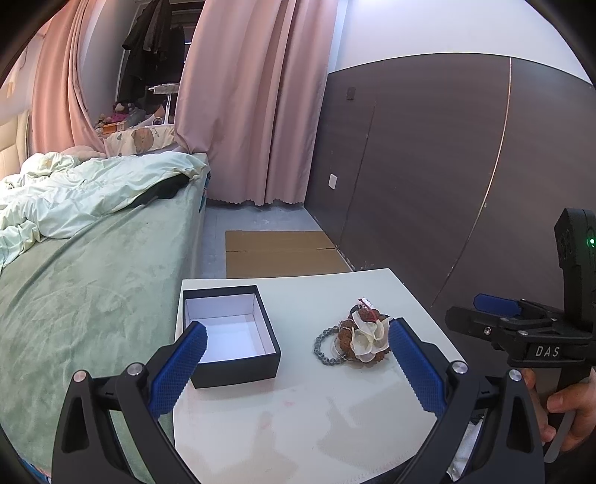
Input: Estimate, in the real 3D scene, the distance from the spot at column 178, row 168 to the spot at column 336, row 328. Give it in cm.
Output: 76.3cm
Input: Estimate, in the real 3D scene, the distance from the spot at column 449, row 236 to the spot at column 314, row 363. Give it in cm.
Output: 67.2cm
Input: Estimate, in the real 3D scene, the distance from the spot at column 293, row 75 to the spot at column 327, row 336. Give it in cm.
Output: 165.3cm
Input: How far away does the spot at column 178, row 168 sit from the point where this was shot in cm?
Output: 72.0cm
Input: Does the spot at column 327, row 336 lie farther from the camera than the spot at column 449, row 236? Answer yes or no.
Output: No
